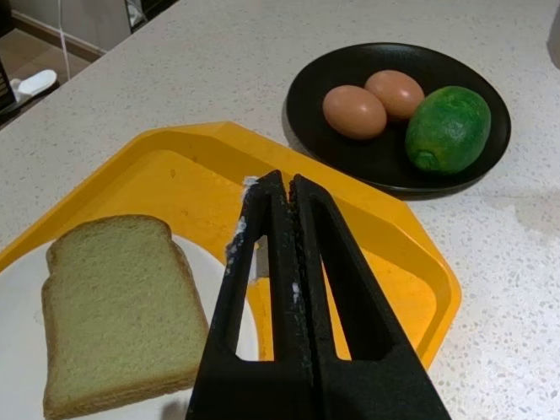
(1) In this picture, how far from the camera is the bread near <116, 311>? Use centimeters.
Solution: 36.6 cm
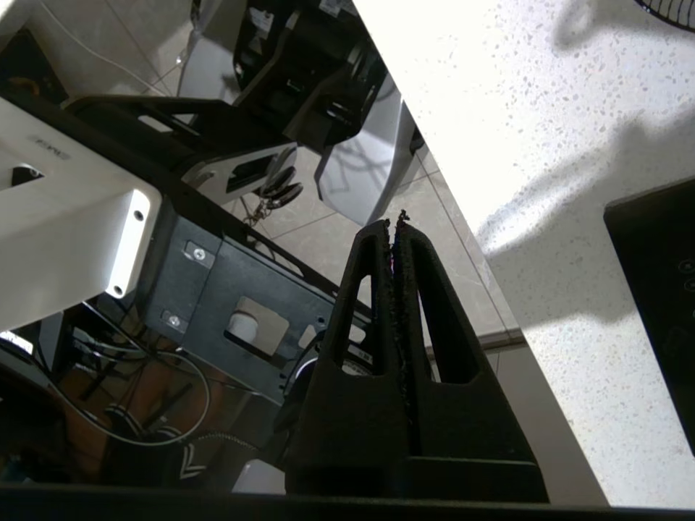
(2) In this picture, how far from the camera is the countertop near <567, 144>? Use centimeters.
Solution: 34.7 cm
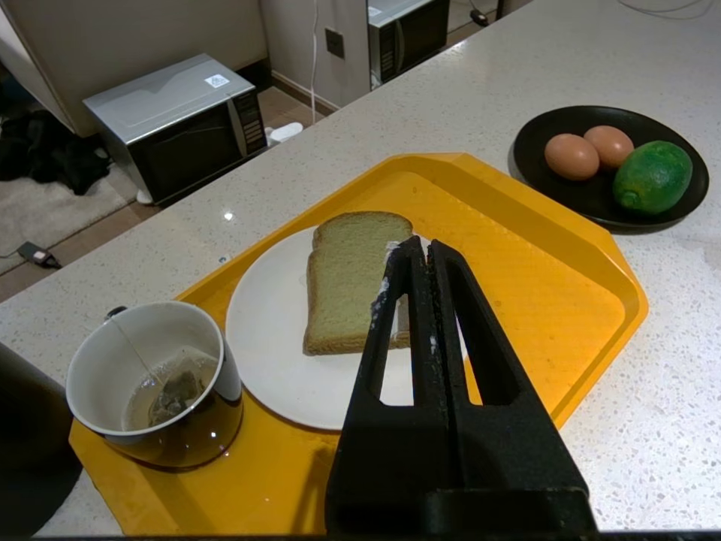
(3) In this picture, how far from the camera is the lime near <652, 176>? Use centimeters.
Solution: 44.8 cm
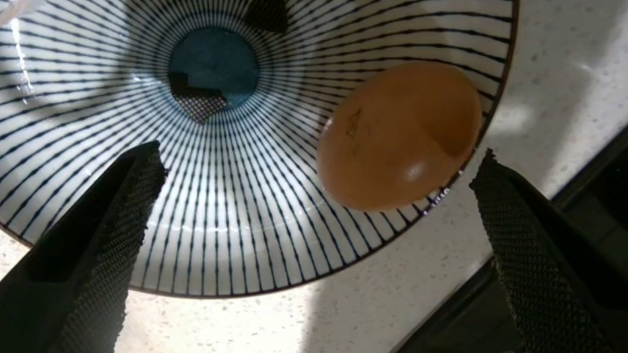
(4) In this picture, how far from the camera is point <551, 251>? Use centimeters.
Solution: 9.5 cm
